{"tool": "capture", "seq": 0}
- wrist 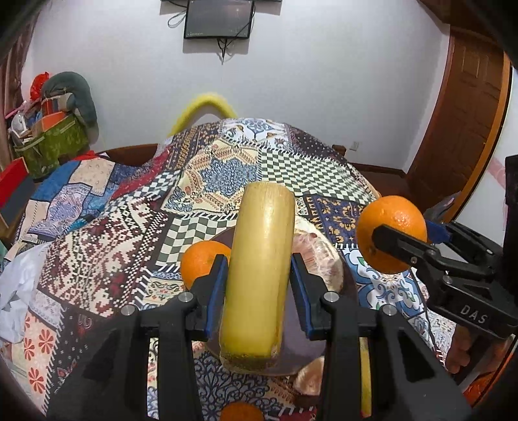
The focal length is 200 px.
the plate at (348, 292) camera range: 20.2 cm
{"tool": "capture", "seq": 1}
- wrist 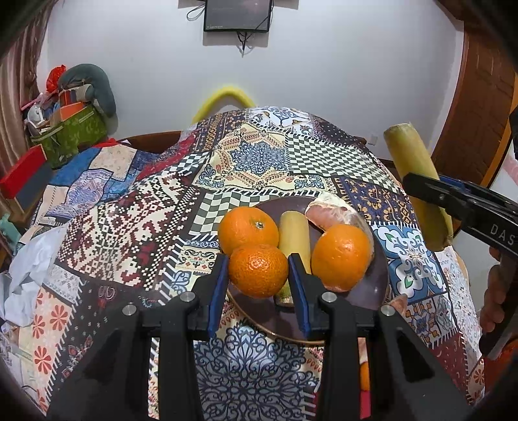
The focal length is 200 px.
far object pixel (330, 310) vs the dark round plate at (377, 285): The dark round plate at (377, 285)
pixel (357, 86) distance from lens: 114.9 cm
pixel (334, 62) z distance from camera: 102.5 cm
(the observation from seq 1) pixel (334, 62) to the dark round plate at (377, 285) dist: 143.0 cm
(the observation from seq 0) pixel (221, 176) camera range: 39.5 cm
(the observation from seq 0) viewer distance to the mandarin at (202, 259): 17.6 cm
